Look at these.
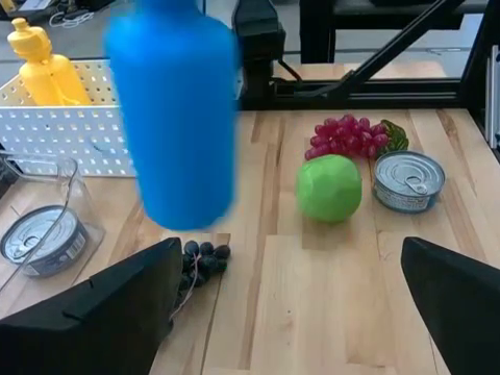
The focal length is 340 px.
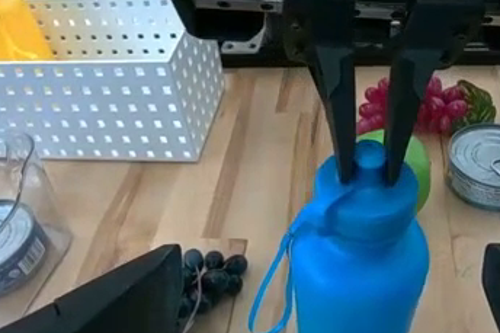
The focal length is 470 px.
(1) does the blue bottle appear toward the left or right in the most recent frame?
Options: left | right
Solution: right
